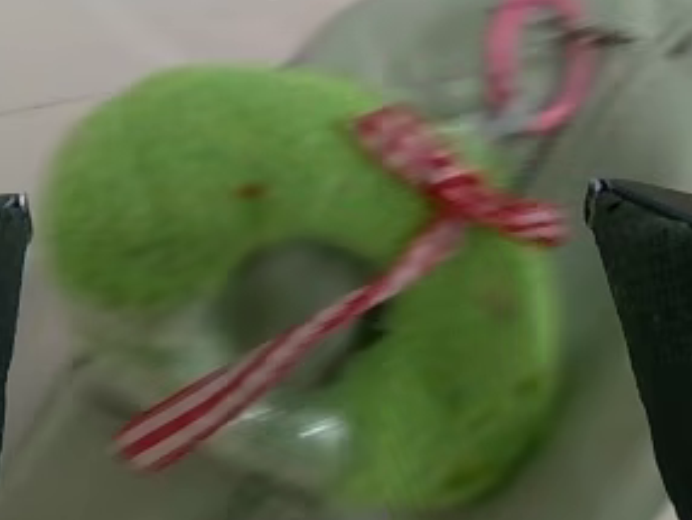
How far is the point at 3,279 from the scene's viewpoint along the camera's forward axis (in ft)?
0.305

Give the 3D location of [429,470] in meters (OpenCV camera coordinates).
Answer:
(0.012, 0.030, 0.144)

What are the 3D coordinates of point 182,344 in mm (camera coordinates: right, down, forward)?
(-24, 13, 143)

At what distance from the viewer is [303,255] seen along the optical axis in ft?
0.461

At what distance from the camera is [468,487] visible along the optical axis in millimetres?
146

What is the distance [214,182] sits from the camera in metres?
0.136

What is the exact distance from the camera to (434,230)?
137 mm

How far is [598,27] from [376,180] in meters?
0.061

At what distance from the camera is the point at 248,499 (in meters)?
0.165

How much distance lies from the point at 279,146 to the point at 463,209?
0.089 feet

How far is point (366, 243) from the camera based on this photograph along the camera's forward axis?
0.453ft

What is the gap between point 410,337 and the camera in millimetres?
143

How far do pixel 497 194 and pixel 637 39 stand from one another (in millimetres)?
51

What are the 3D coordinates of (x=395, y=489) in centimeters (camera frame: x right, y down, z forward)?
(0.7, 3.3, 14.5)

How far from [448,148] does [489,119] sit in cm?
2.8

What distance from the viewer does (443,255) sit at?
0.138 meters
